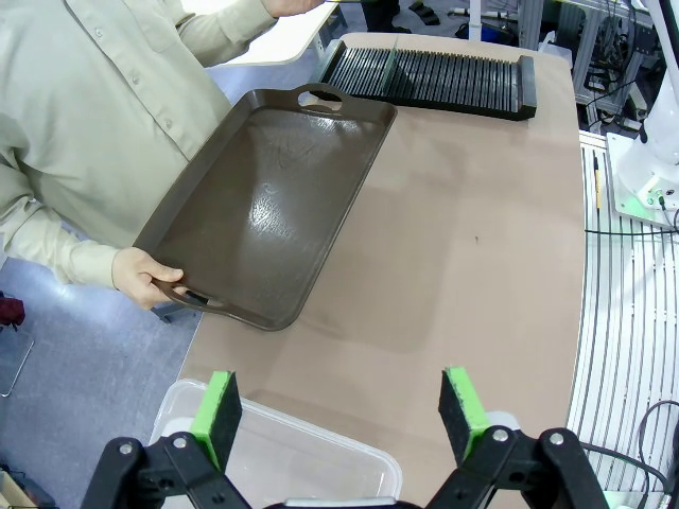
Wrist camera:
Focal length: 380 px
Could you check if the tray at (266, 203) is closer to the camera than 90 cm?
yes

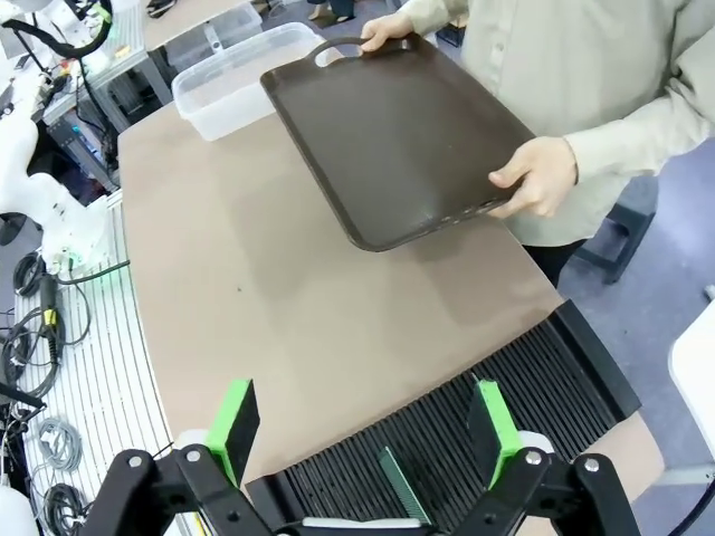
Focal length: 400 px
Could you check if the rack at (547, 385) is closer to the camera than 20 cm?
no

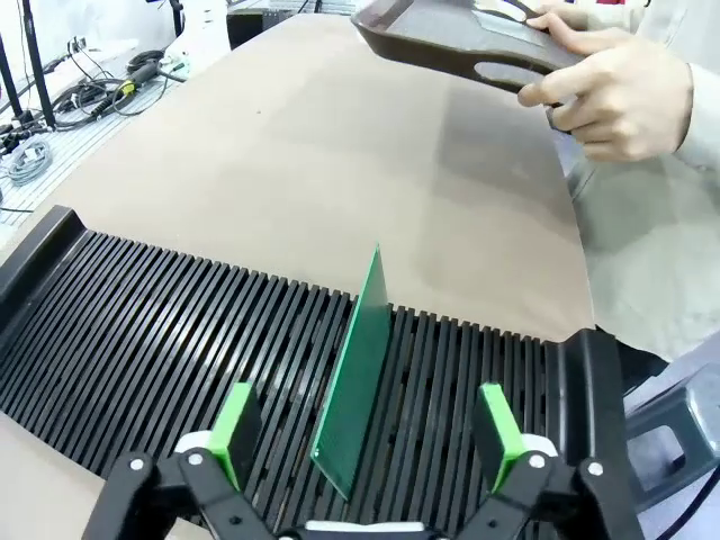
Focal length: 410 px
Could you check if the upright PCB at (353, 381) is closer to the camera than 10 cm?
no

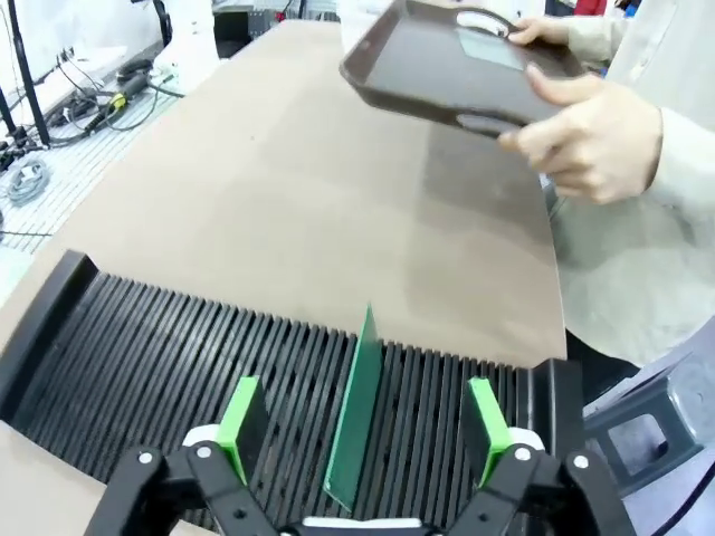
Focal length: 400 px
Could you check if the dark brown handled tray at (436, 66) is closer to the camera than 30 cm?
no

